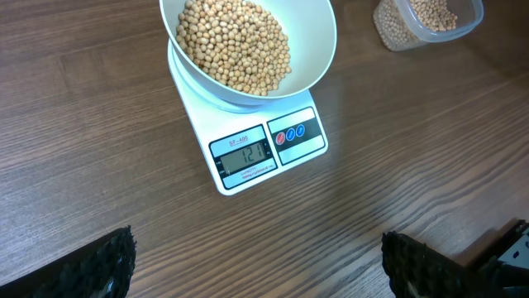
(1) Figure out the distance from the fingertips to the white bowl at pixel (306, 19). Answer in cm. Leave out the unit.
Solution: 27.2
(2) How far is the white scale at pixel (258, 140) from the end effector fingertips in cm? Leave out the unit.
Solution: 21.8
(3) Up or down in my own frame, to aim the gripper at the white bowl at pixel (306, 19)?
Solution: up
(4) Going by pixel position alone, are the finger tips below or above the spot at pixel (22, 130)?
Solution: below
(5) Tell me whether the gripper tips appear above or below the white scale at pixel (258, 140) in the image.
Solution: below
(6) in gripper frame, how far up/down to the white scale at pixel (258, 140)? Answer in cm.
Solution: 5.4 down
